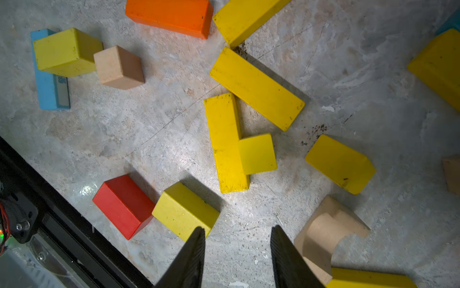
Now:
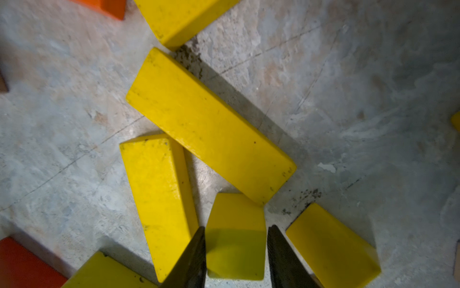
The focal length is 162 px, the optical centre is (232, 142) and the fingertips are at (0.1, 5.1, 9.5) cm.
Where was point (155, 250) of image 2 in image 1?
[220, 167]
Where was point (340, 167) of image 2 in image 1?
[337, 107]
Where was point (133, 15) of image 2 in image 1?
[212, 36]
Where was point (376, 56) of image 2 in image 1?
[348, 37]
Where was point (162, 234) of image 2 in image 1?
[225, 154]
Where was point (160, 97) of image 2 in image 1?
[227, 70]
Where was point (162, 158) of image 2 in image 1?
[227, 104]
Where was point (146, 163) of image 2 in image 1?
[218, 108]
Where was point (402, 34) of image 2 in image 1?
[361, 23]
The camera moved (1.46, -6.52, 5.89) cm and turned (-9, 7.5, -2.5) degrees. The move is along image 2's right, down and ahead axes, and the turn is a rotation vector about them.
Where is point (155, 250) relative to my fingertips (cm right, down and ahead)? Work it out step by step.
In image 1: (220, 167)
Lens distortion: small
With the camera's turn undone = (220, 167) rotated by (9, -7.5, 2.5) degrees = (198, 141)
Disparity in y = 141 − 250 = -109 px
Pixels from centre = 141 − 142 = -1 px
Depth = (focal length × move down − pixels from centre × move ahead) ÷ disparity = (162 × (-6.52) − (-1) × 5.89) ÷ (-109) = (-1056.24 − (-5.89)) ÷ (-109) = -1050.35 ÷ (-109) = 9.6 cm
Right of the camera ≈ -4.6 cm
Down from the camera ≈ 6.0 cm
Offset = (right, down, depth) − fingertips = (-4.6, 6.0, 9.6) − (0.1, 5.1, 9.5) = (-4.7, 0.9, 0.1) cm
Would closing now pinch that exact spot? maybe
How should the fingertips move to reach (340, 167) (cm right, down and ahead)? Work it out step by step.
In image 1: (337, 107)
Lens distortion: small
With the camera's turn undone = (337, 107) rotated by (9, -7.5, 2.5) degrees = (315, 87)
Disparity in y = 87 − 167 = -80 px
Pixels from centre = 87 − 142 = -55 px
Depth = (focal length × move down − pixels from centre × move ahead) ÷ disparity = (162 × (-6.52) − (-55) × 5.89) ÷ (-80) = (-1056.24 − (-323.95)) ÷ (-80) = -732.29 ÷ (-80) = 9.2 cm
Right of the camera = (x − centre x) × depth ÷ focal length = (340 − 232) × 9.2 ÷ 162 = 6.1 cm
Down from the camera = (y − centre y) × depth ÷ focal length = (167 − 142) × 9.2 ÷ 162 = 1.4 cm
Offset = (right, down, depth) − fingertips = (6.1, 1.4, 9.2) − (0.1, 5.1, 9.5) = (6.0, -3.7, -0.3) cm
Would closing now pinch that exact spot? no
